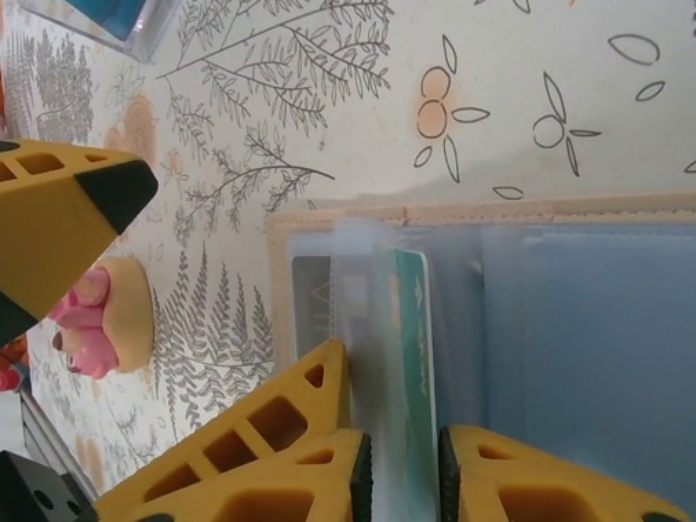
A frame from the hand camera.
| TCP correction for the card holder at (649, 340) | Right by 4.3 cm, up by 1.6 cm |
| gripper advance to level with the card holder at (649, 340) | 1.0 cm |
